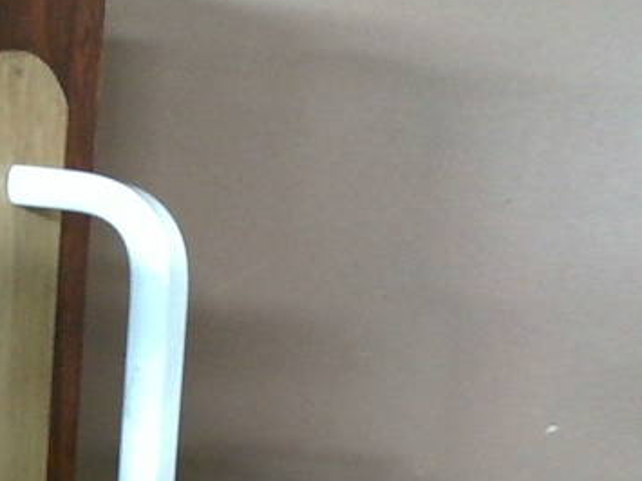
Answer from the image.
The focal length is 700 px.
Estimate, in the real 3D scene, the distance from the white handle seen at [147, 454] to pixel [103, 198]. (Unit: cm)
4.9 centimetres
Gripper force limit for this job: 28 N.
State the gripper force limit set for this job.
The gripper force limit is 28 N.
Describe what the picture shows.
A bent white handle sticks out from a yellowish plate with a rounded top on dark reddish-brown wood, in front of a plain grey-brown surface.
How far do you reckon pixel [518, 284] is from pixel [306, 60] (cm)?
12.1 centimetres
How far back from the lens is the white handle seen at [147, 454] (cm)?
13.2 centimetres
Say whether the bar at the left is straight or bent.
bent near the top
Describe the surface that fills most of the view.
a plain grey-brown surface
